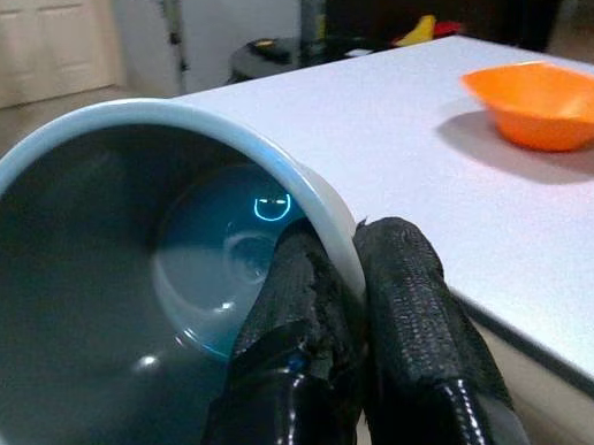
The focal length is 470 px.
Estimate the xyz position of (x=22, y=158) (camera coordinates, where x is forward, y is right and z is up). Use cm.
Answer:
(7.8, -4.5, 1.1)

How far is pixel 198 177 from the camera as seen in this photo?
5.20 inches

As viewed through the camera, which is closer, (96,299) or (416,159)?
(96,299)

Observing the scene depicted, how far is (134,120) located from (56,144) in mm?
14

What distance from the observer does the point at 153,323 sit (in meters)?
0.14

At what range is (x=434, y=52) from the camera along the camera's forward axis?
0.83 m

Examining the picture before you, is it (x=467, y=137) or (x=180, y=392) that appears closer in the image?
(x=180, y=392)

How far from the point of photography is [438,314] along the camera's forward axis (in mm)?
61

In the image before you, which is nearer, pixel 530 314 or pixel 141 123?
pixel 141 123

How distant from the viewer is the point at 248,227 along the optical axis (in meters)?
0.14

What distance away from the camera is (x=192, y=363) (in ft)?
0.44

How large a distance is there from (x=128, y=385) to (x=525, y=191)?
1.255ft

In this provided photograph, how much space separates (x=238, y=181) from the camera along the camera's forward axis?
0.13m

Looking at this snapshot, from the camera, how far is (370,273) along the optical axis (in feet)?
0.24

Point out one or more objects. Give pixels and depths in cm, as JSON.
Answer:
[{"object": "bowl", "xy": [91, 273], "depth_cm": 12.3}]

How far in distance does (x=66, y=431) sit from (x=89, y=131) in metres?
0.06

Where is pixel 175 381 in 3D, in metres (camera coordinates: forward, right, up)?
(0.127, -0.032, -0.042)
